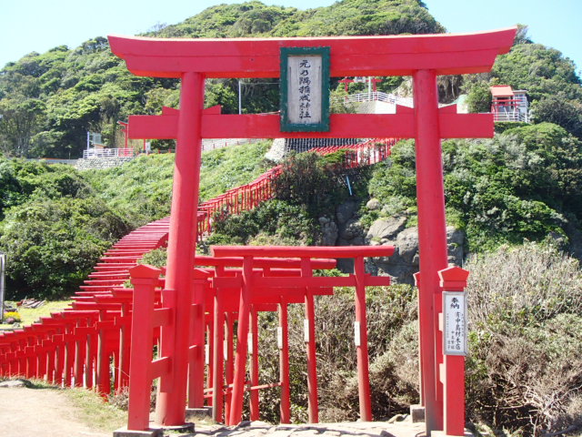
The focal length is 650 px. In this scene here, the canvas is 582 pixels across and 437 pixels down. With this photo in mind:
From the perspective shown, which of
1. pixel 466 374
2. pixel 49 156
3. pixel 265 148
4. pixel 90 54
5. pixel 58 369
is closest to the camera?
pixel 466 374

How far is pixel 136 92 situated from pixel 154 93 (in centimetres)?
354

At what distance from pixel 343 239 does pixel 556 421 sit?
54.5 ft

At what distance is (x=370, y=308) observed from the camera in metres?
13.2

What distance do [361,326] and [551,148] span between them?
2195 centimetres

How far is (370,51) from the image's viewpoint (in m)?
7.01

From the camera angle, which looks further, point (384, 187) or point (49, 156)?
point (49, 156)

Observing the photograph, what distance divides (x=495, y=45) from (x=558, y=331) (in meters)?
4.49

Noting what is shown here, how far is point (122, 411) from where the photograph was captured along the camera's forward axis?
7.70 m

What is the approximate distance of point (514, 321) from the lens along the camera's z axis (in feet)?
32.7

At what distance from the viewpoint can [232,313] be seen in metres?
11.5

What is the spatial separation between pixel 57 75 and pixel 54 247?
5203cm

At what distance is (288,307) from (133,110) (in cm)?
4019

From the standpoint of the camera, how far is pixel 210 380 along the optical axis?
34.9 ft

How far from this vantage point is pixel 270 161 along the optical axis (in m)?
29.0

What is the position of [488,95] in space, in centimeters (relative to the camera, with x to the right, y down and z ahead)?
(978, -609, 3234)

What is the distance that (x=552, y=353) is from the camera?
28.7 feet

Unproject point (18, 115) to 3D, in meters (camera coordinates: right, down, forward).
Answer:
(-20.86, -7.91, 50.09)

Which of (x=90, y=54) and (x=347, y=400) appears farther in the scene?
(x=90, y=54)

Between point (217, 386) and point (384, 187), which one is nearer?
point (217, 386)

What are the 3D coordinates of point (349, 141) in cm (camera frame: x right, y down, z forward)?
(271, -355, 3020)

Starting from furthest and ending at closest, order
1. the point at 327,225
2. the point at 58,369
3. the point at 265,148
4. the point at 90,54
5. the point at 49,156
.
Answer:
1. the point at 90,54
2. the point at 49,156
3. the point at 265,148
4. the point at 327,225
5. the point at 58,369

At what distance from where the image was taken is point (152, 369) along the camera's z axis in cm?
605
